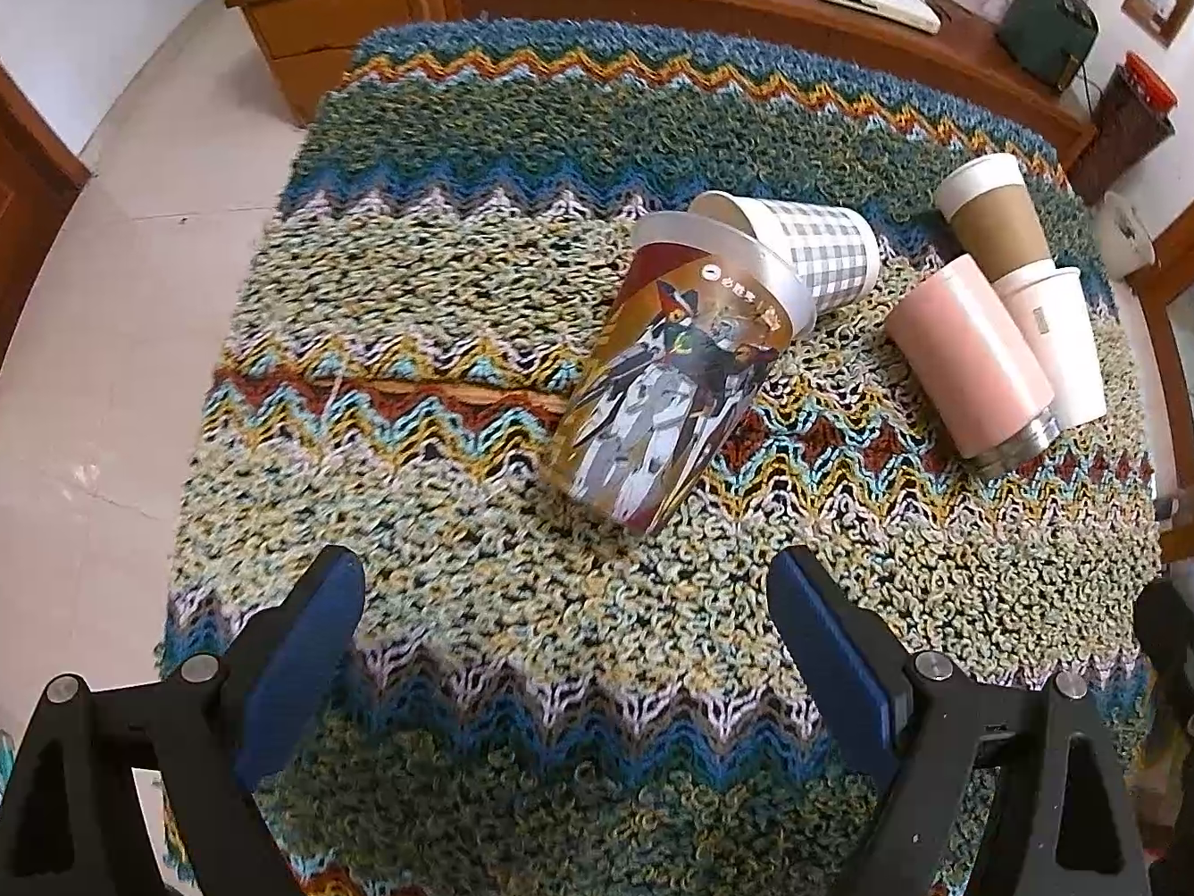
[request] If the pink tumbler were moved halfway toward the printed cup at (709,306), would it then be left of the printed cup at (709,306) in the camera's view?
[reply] No.
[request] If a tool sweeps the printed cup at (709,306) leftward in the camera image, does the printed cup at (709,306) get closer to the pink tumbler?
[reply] No.
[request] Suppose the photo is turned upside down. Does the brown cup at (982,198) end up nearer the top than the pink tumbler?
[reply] No.
